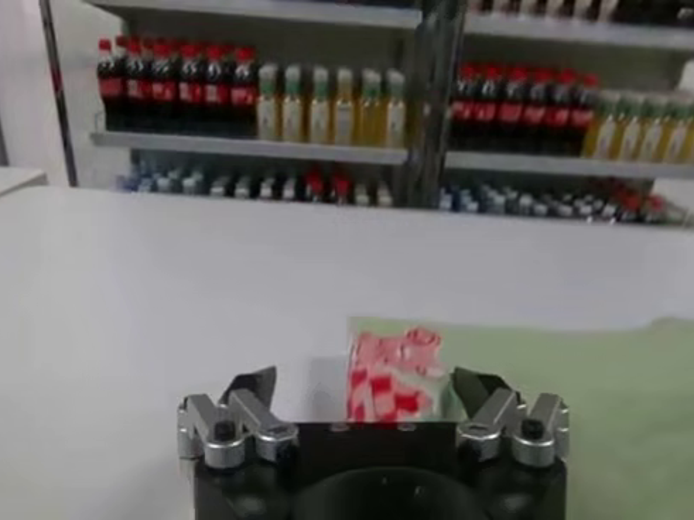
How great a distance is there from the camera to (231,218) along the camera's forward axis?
1.653 feet

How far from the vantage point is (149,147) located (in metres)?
1.284

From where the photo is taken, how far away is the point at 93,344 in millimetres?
279

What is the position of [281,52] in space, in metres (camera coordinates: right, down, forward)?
(-0.214, -0.675, 1.526)

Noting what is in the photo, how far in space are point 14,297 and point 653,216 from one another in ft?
5.408

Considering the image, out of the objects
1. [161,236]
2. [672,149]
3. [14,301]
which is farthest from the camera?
[672,149]

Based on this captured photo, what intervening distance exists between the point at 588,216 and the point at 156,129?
1.307 meters

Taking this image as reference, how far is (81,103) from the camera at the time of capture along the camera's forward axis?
1456 mm

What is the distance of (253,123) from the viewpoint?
133.6 cm

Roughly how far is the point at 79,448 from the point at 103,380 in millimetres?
49

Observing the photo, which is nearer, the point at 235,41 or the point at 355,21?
the point at 355,21

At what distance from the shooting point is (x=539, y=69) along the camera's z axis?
1394mm

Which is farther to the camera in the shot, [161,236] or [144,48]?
[144,48]

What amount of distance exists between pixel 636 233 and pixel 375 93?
35.99 inches

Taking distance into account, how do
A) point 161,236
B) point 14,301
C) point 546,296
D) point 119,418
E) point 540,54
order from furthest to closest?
1. point 540,54
2. point 161,236
3. point 546,296
4. point 14,301
5. point 119,418

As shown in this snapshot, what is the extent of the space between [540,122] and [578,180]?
398 mm

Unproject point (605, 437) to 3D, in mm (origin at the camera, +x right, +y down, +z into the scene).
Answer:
(134, 92, 243)

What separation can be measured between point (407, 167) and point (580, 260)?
942mm

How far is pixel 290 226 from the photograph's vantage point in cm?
49.4

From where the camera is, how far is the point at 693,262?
19.48 inches

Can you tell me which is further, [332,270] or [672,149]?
[672,149]

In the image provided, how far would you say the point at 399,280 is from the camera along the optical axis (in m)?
0.398

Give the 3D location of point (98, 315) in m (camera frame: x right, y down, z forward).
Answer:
(-0.168, 0.038, 0.309)
